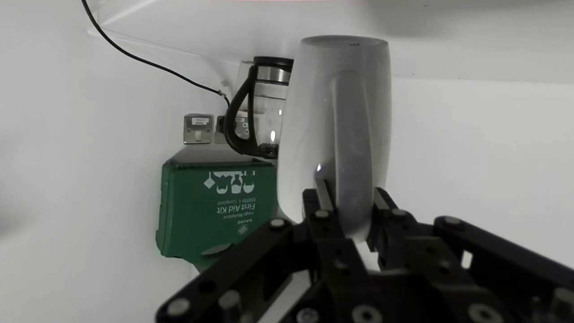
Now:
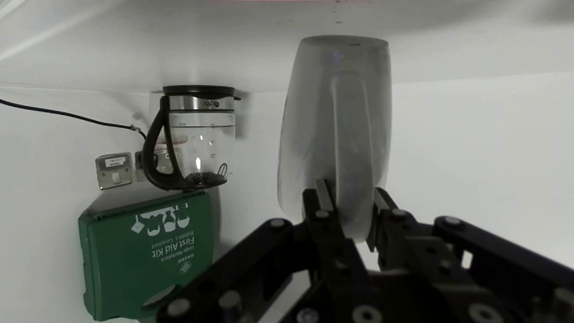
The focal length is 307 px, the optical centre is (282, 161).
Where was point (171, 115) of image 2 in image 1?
[257, 84]
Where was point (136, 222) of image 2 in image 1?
[208, 178]
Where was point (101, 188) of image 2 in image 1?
[185, 143]
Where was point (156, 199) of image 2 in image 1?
[228, 162]
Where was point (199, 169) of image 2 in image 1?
[272, 141]
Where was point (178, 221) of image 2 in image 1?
[244, 186]
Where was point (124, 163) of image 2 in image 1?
[207, 124]
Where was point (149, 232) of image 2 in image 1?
[217, 190]
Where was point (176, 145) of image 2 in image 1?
[255, 114]
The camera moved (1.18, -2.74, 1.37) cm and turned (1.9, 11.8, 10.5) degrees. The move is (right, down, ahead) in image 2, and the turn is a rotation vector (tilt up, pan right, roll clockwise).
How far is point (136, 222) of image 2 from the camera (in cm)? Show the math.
In image 1: (208, 178)
Lens distortion: small
Without the rotation = (208, 178) rotated by (-1.9, -11.8, -10.5) degrees = (142, 210)
Shift in y = 210 - 222 = -12 px
Pixels from centre = 210 - 161 = 49 px
Depth = (focal length · move down - pixels from centre · move ahead) / shift = (307 · (-2.74) - 49 · 1.37) / (-12) = (-841.18 - 67.13) / (-12) = -908.31 / (-12) = 75.7 cm
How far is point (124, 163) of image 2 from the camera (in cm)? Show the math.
In image 1: (207, 124)
Lens distortion: small
Without the rotation = (207, 124) rotated by (-1.9, -11.8, -10.5) degrees = (131, 153)
Shift in y = 153 - 163 = -10 px
Pixels from centre = 153 - 161 = -8 px
Depth = (focal length · move down - pixels from centre · move ahead) / shift = (307 · (-2.74) - (-8) · 1.37) / (-10) = (-841.18 - (-10.96)) / (-10) = -830.22 / (-10) = 83.0 cm
